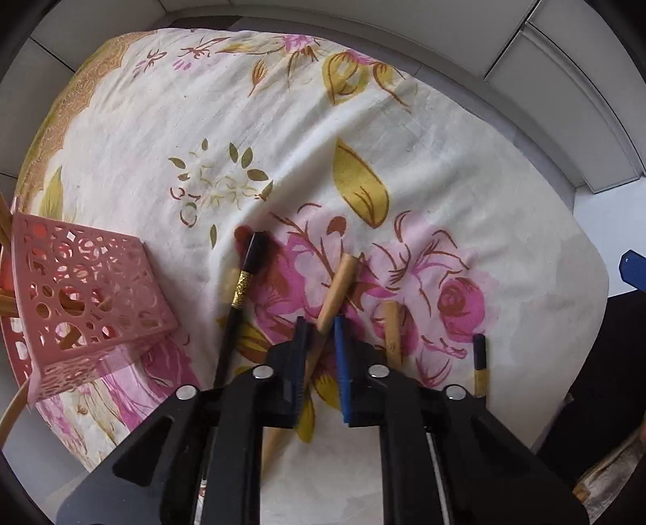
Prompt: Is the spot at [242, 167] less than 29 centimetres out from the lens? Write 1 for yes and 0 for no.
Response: 1

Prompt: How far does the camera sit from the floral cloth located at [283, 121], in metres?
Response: Approx. 0.130 metres

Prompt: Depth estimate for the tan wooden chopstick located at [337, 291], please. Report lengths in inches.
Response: Approx. 4.8 inches

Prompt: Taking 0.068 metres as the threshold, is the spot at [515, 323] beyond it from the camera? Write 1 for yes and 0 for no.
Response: 1

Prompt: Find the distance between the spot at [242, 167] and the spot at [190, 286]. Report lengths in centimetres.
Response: Approx. 7.6 centimetres

